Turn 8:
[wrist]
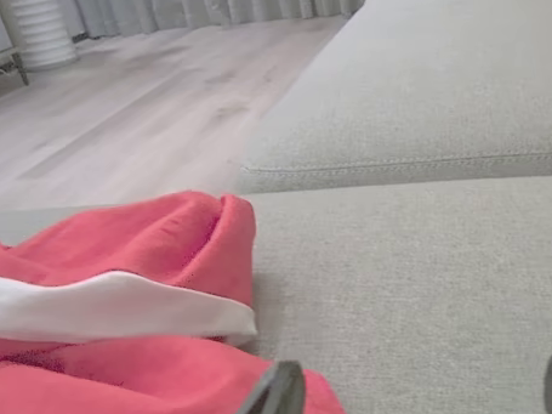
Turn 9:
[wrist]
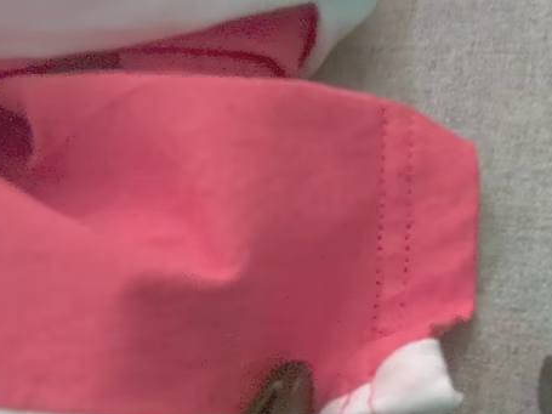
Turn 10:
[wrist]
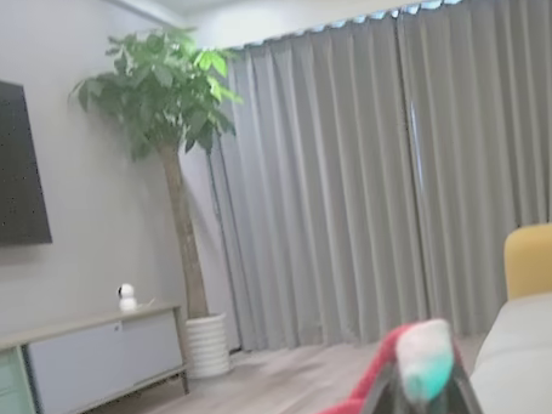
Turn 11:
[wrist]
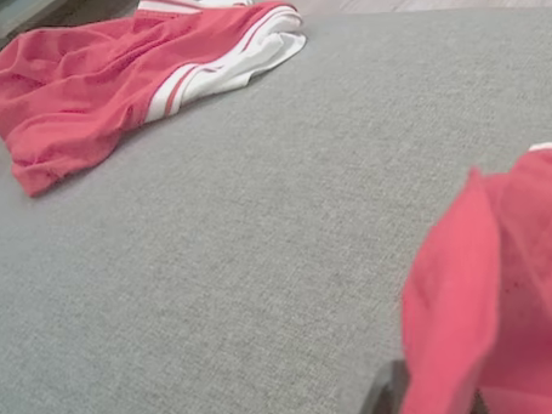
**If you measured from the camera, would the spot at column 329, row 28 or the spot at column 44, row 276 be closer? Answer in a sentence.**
Of the spot at column 329, row 28 and the spot at column 44, row 276, the one in front from the camera's view is the spot at column 44, row 276.

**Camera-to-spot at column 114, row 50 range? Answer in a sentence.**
The spot at column 114, row 50 appears at a camera distance of 488 millimetres.

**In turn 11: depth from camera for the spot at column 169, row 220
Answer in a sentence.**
The distance between the lens and the spot at column 169, row 220 is 342 millimetres.

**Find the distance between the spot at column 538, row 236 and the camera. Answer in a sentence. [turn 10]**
Measured from the camera, the spot at column 538, row 236 is 2721 millimetres away.

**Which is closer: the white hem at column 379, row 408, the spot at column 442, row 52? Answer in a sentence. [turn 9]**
Of the two, the white hem at column 379, row 408 and the spot at column 442, row 52, the one nearest the camera is the white hem at column 379, row 408.

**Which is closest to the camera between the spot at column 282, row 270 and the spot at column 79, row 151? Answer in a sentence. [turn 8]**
Comparing the spot at column 282, row 270 and the spot at column 79, row 151, the smaller distance from the camera belongs to the spot at column 282, row 270.

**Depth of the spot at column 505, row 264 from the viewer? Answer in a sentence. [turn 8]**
The estimated depth of the spot at column 505, row 264 from the camera is 292 millimetres.

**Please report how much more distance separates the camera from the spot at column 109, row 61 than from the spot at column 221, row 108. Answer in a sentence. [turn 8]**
Subtracting the depth of the spot at column 221, row 108 from that of the spot at column 109, row 61 gives 1169 millimetres.

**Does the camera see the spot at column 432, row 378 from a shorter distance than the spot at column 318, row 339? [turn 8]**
yes

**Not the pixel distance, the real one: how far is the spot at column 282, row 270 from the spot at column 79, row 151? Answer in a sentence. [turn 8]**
Measured point to point, the spot at column 282, row 270 and the spot at column 79, row 151 are 1859 millimetres apart.

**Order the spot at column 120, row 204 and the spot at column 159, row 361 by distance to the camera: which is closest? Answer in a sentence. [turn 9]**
Between the spot at column 120, row 204 and the spot at column 159, row 361, the one that comes first in depth is the spot at column 159, row 361.

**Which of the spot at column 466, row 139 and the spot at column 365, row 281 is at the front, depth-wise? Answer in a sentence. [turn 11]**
From the camera's viewpoint, the closer of the spot at column 466, row 139 and the spot at column 365, row 281 is the spot at column 365, row 281.

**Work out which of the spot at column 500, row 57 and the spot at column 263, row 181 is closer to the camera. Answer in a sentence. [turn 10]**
Of the spot at column 263, row 181 and the spot at column 500, row 57, the one nearer the lens is the spot at column 500, row 57.

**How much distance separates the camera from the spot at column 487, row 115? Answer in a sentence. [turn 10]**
Along the camera's viewing axis, the spot at column 487, row 115 is 3690 millimetres out.

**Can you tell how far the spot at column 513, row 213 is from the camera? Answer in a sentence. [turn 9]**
The spot at column 513, row 213 lies at roughly 113 millimetres from the camera.

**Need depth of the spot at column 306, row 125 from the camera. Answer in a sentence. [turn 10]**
Relative to the camera, the spot at column 306, row 125 sits at a depth of 4224 millimetres.

